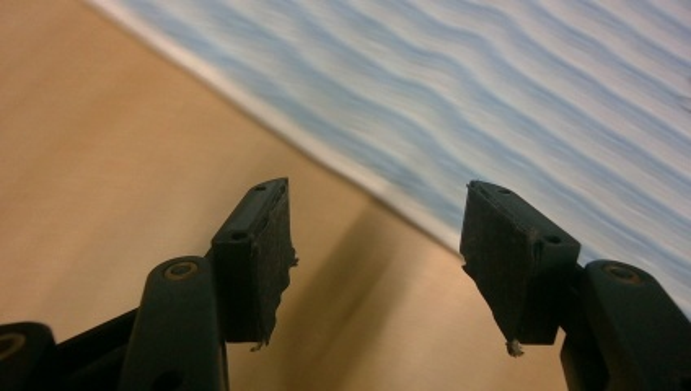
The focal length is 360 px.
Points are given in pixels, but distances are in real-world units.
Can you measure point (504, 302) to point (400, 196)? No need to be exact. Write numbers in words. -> eight centimetres
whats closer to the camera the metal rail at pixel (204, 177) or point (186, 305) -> not visible
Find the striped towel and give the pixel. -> (530, 90)
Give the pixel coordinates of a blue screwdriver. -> not found
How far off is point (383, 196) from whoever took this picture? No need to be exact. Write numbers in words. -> sixteen centimetres
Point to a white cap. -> no white cap in this image
